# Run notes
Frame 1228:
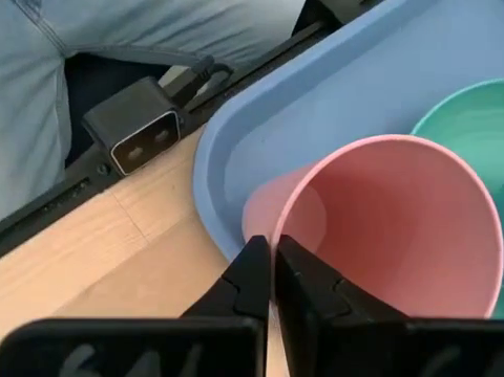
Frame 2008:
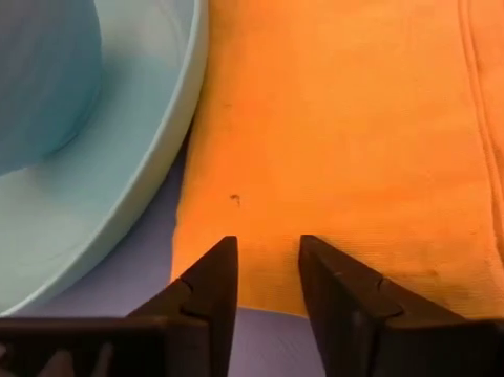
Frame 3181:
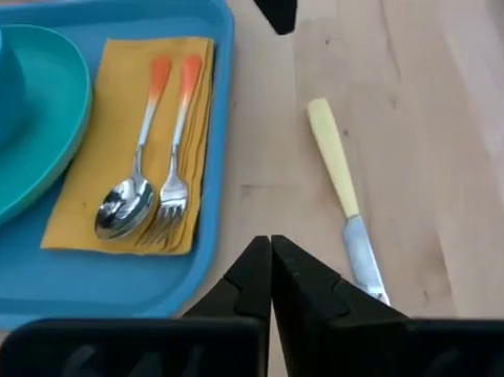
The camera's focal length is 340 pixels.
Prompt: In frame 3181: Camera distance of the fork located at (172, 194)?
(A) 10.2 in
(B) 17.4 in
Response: A

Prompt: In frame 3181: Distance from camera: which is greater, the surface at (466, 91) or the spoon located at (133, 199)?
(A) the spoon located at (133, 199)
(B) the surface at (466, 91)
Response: B

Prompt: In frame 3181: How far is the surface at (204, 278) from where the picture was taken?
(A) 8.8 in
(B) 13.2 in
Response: A

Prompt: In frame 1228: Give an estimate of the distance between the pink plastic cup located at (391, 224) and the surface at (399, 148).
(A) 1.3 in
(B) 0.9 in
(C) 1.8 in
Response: C

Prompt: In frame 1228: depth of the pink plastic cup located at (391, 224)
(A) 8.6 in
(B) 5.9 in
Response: B

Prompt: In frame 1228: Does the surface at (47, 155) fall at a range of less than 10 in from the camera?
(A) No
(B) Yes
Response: A

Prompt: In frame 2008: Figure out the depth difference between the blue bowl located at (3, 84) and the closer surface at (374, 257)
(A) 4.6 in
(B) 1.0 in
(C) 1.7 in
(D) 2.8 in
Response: B

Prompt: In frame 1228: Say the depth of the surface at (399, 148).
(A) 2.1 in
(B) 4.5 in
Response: B

